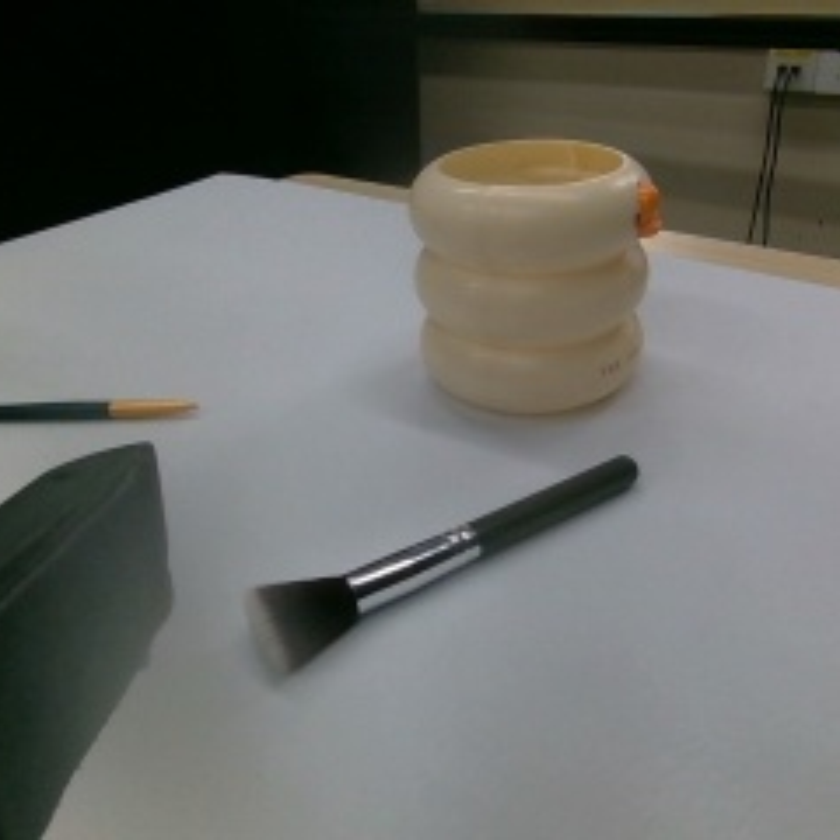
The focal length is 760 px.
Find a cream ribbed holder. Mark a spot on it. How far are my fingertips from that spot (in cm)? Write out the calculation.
Where the fingertips would meet: at (524, 476), depth: about 11.2 cm
Cream ribbed holder: at (533, 211), depth: about 28.1 cm
Ahead = object depth - fingertip depth = 28.1 - 11.2 = 16.9 cm
Right of the fingertips: about 1.7 cm
Down from the fingertips: about -8.5 cm
Total distance = sqrt(ahead^2 + right^2 + down^2) = sqrt(16.9^2 + 1.7^2 + (-8.5)^2) = 19.0 cm
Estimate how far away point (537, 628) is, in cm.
23.1
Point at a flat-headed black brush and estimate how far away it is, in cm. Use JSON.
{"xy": [302, 610], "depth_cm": 22.1}
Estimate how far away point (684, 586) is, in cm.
24.2
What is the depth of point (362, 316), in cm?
42.9
